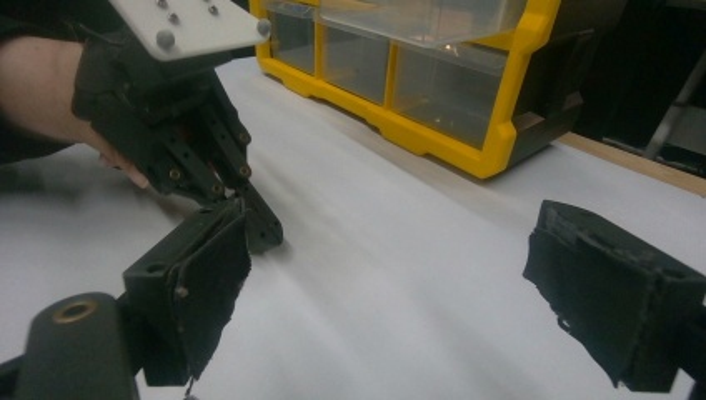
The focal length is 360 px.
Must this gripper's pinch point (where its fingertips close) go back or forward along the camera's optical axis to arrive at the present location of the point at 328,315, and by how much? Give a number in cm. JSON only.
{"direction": "forward", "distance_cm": 8.1}

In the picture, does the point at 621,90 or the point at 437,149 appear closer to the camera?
the point at 437,149

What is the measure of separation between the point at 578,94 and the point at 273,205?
31.6cm

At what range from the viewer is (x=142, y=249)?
0.227 m

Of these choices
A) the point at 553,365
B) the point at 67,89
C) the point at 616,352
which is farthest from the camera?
the point at 67,89

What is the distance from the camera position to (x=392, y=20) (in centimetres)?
22.5

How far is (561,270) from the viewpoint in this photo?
0.277 feet

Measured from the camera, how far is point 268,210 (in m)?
0.221

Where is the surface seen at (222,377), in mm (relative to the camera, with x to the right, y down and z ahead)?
(-59, 80, 163)

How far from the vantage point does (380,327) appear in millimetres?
189

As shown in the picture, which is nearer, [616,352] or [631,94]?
[616,352]

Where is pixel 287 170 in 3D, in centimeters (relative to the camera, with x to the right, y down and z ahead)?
(-5.6, -2.5, 31.5)

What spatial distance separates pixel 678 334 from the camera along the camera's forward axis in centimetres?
6.5

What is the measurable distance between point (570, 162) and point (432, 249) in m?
0.212

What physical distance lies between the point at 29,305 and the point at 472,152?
313 millimetres

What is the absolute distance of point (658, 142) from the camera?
1317 millimetres

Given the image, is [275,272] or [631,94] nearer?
[275,272]

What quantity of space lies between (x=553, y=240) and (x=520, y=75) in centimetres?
21.1

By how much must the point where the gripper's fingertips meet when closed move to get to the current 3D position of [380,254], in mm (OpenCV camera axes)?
(9, 29, 122)

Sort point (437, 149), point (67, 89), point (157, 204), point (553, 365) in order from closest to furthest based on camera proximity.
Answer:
point (553, 365) < point (67, 89) < point (157, 204) < point (437, 149)

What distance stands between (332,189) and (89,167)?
0.207m

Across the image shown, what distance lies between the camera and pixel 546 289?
9.0 cm

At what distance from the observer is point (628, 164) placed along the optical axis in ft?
1.282

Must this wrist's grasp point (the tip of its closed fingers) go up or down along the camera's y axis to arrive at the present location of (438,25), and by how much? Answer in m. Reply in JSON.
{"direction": "up", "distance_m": 0.104}

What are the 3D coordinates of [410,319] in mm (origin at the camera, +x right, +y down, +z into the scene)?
(31, 64, 194)

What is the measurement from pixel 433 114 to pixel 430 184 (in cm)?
7.1

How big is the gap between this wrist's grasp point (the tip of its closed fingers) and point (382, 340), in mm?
96
